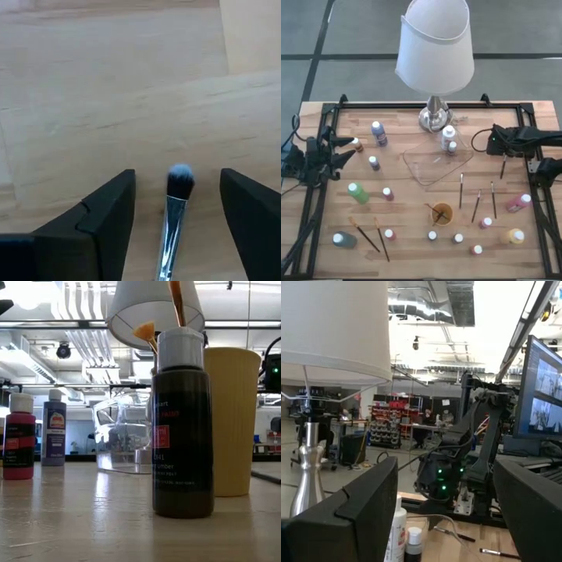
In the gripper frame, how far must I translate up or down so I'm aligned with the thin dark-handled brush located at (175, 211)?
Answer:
down: 15 mm
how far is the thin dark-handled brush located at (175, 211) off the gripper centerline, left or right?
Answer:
left: 3 mm
